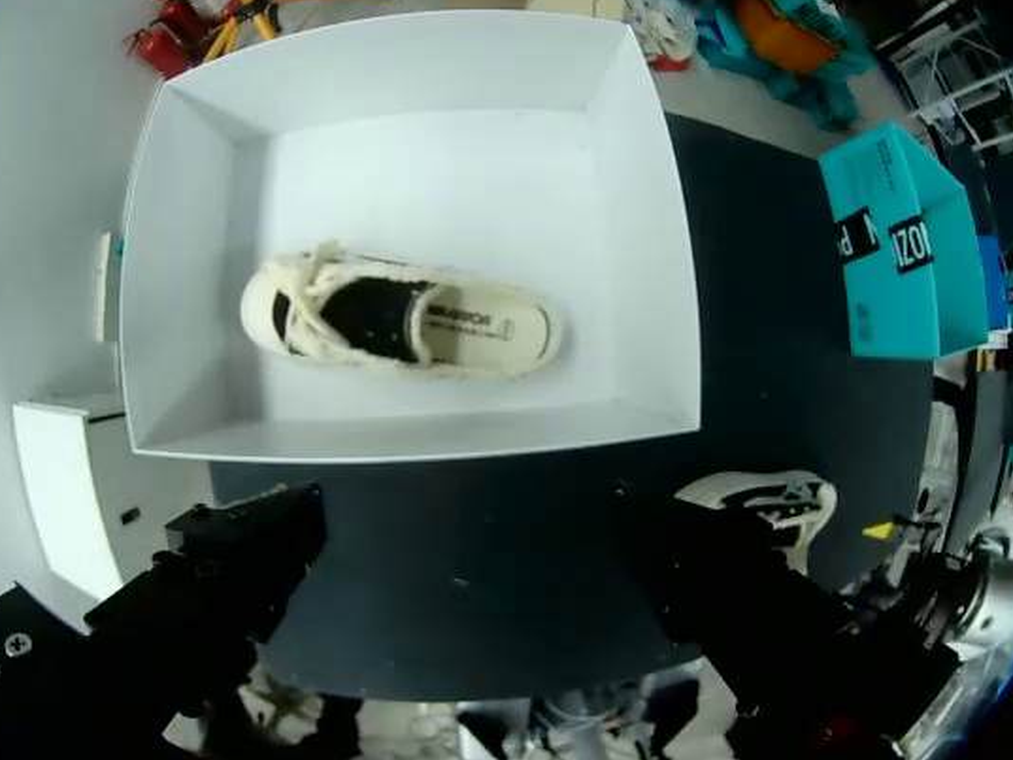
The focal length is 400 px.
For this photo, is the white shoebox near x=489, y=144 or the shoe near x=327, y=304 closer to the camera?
It looks like the shoe is nearer.
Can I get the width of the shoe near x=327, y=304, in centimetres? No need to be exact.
Roughly 7 centimetres.
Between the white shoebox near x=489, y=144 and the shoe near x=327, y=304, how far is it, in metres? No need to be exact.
approx 0.21 metres
